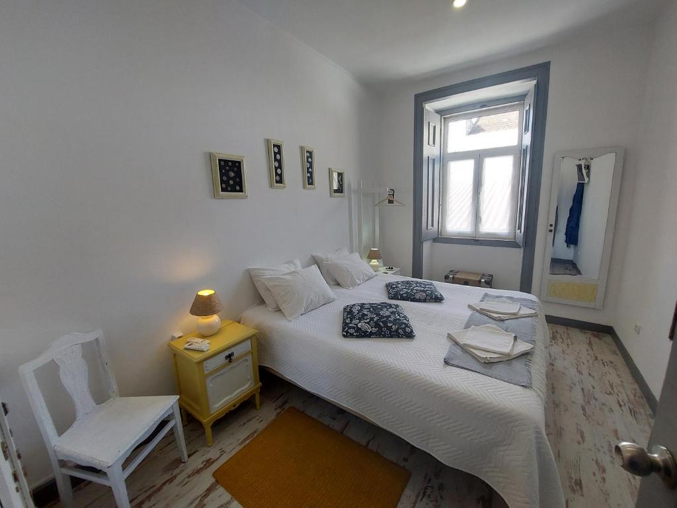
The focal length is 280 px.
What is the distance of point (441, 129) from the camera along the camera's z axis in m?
3.81

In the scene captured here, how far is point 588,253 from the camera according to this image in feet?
9.25

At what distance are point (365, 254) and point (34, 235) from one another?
10.0 ft

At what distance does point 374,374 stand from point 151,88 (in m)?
2.07

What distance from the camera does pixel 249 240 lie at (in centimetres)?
224

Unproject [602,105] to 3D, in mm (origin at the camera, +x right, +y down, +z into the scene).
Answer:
(2478, -1392, 2588)

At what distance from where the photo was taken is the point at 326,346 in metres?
1.68

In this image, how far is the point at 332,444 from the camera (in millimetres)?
1656

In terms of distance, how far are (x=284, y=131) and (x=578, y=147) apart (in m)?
2.87

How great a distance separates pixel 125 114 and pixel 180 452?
192 cm

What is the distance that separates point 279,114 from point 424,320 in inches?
81.4

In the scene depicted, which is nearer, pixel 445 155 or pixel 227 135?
pixel 227 135

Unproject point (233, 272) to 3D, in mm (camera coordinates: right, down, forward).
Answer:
(-820, 141, 2145)

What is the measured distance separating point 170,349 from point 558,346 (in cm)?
331

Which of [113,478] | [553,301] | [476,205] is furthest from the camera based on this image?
[476,205]

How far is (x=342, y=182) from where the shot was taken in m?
3.21

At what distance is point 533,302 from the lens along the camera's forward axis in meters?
2.21

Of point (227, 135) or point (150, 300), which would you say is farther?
point (227, 135)

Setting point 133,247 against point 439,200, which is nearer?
point 133,247

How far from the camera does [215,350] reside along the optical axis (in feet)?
5.33

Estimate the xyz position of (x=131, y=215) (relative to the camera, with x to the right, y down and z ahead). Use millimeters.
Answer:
(-1185, -217, 1577)

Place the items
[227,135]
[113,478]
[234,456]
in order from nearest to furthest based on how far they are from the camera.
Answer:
[113,478], [234,456], [227,135]

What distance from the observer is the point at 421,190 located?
11.8 ft
